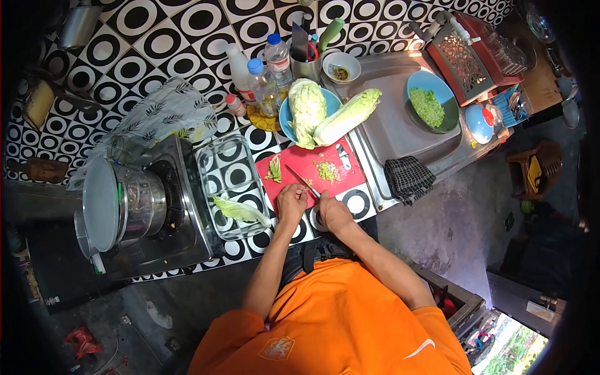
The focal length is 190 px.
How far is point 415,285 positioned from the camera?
271 millimetres

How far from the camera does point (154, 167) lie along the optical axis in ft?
1.52

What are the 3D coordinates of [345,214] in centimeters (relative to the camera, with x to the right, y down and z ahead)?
(10.9, 7.6, 43.3)

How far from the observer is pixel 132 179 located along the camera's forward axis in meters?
0.29

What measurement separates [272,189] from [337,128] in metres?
0.25

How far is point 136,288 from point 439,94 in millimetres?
2524

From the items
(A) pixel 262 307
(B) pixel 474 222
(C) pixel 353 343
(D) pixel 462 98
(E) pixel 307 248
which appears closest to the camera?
(C) pixel 353 343

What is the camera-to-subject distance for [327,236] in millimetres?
515

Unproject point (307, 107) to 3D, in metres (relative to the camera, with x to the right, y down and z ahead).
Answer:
(0.020, -0.178, 0.440)

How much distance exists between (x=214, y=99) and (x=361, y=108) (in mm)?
444

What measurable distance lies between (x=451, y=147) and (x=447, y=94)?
0.26 meters

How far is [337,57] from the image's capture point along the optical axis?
502 mm

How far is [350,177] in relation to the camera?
54.2 centimetres

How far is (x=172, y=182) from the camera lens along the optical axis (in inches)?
17.43

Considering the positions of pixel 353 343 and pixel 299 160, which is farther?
pixel 299 160

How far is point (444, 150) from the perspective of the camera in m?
0.58

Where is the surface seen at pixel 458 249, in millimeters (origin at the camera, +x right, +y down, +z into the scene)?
(1441, 615, 1206)

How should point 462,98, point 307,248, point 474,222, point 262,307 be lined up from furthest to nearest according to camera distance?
point 474,222, point 462,98, point 307,248, point 262,307

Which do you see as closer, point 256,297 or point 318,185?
point 256,297

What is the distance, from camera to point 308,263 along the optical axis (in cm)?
39.4

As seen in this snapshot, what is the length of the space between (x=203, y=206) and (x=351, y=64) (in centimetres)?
62.6

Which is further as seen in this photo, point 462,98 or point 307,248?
point 462,98

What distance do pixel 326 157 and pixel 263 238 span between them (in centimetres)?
30.1
